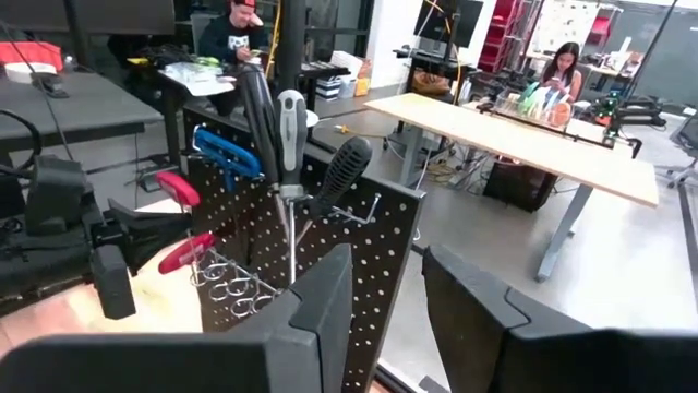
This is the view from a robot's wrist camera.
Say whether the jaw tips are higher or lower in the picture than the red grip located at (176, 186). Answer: Lower.
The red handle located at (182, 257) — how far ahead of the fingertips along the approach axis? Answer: 28.0 centimeters.
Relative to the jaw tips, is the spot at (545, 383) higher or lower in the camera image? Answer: Lower.
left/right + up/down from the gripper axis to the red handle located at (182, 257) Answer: 22.4 centimeters left; 16.4 centimeters down.
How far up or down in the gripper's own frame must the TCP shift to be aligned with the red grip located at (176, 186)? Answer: 5.9 centimeters down.
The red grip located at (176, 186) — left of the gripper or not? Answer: Yes.
